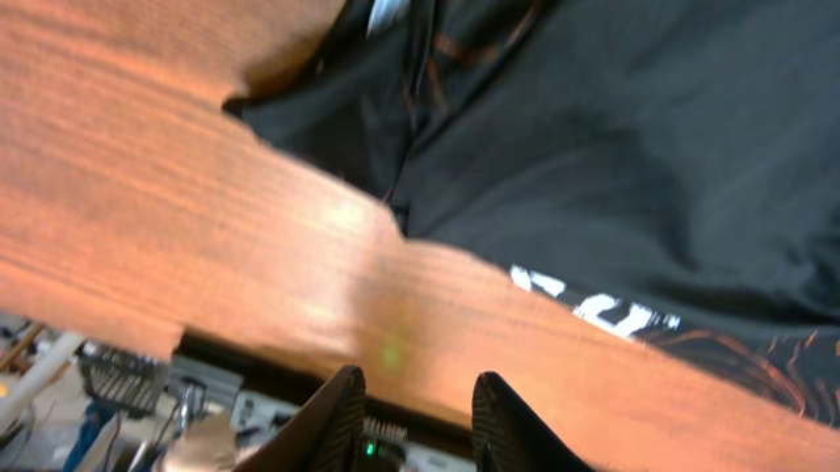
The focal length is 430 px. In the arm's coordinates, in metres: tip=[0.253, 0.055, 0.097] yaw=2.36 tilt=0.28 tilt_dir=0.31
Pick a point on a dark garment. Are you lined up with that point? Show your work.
Dark garment: pixel (591, 138)
Spot straight below the gripper: (454, 152)
Offset right in the image ≈ 0.052 m
Offset up in the image ≈ 0.011 m
Image right, in the arm's axes = (cos(yaw), sin(yaw)) = (cos(2.36), sin(2.36)) = (-0.710, 0.704)
Image up, in the arm's axes = (-sin(yaw), cos(yaw)) = (-0.704, -0.710)
Move = offset right × image right + offset up × image up = 0.052 × (-0.710, 0.704) + 0.011 × (-0.704, -0.710) = (-0.045, 0.029) m
Target = tip + move = (0.253, 0.055) + (-0.045, 0.029) = (0.208, 0.084) m
Length of the move = √((-0.045)² + 0.029²) = 0.054 m
Lined up (within 0.02 m)? 0.054 ≥ 0.02, so no
